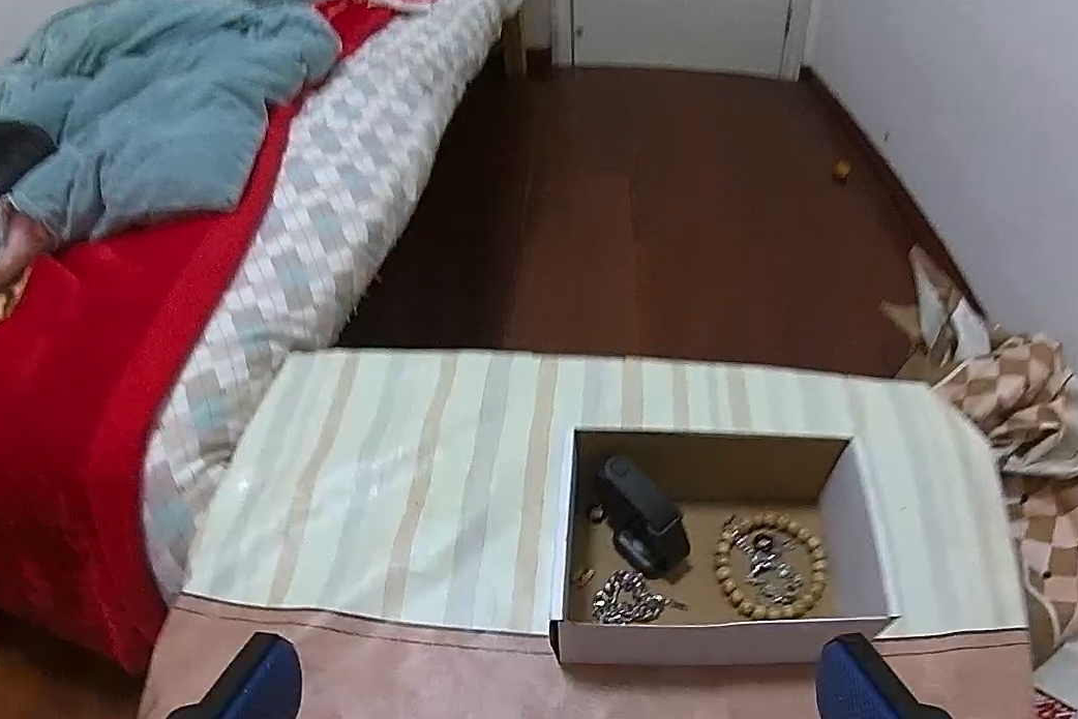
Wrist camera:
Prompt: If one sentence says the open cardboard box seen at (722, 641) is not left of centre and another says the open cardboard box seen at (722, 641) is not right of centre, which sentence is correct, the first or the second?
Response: the first

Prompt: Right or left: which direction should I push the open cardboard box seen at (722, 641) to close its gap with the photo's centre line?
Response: left

